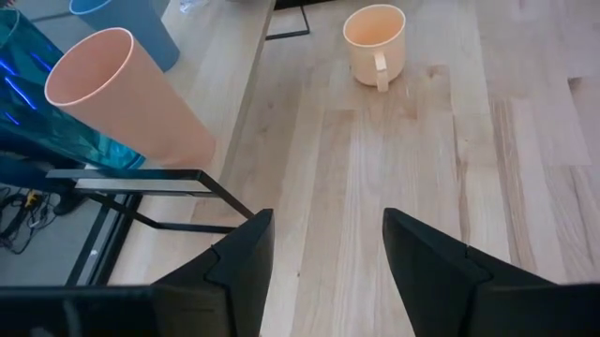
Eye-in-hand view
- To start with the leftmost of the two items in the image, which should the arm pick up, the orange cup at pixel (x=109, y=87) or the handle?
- The orange cup
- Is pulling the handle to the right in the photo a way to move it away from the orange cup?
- Yes
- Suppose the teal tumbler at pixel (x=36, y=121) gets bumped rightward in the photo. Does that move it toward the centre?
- Yes
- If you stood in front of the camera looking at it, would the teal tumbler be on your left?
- No
